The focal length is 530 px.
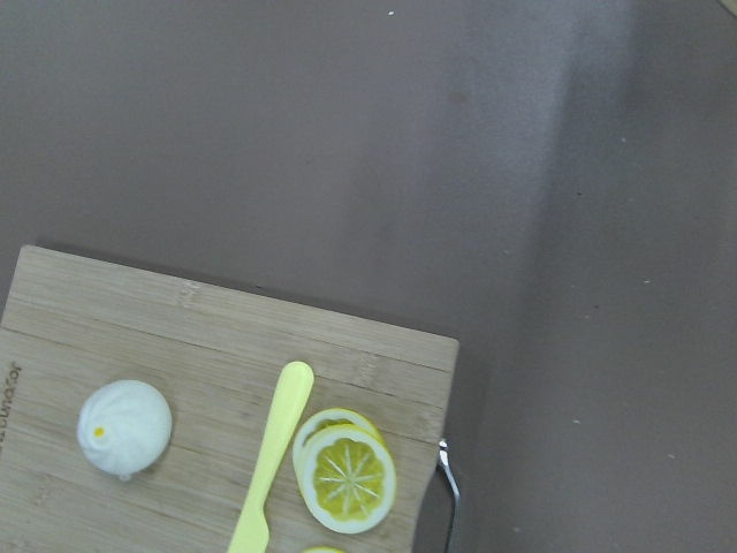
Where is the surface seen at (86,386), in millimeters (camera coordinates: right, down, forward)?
(-201, 79, 377)

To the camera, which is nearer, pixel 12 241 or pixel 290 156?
pixel 290 156

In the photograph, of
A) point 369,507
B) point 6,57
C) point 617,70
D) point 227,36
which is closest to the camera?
point 369,507

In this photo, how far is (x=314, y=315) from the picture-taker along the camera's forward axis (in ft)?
1.15

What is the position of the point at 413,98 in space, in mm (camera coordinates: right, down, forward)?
(31, -124, 373)

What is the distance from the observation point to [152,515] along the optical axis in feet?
1.16

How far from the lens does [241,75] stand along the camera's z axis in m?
0.40

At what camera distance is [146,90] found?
1.358 ft

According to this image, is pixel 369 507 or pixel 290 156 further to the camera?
pixel 290 156

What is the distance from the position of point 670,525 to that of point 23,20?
606 millimetres

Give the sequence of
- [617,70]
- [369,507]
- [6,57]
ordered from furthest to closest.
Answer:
[6,57]
[617,70]
[369,507]

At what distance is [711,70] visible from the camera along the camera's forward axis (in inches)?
13.36

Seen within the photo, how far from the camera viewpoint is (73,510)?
0.36 m

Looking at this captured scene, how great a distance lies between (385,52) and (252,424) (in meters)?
0.27

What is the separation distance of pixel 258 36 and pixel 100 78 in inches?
5.27

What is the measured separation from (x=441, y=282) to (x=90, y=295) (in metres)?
0.25

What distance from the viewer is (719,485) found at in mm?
310

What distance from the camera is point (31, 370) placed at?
388 millimetres

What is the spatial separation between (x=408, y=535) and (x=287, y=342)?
140mm

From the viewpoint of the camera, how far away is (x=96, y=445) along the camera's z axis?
329 mm

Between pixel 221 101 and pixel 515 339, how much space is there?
10.79 inches

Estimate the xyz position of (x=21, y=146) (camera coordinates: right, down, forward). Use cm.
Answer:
(-28.2, -10.3, 42.9)
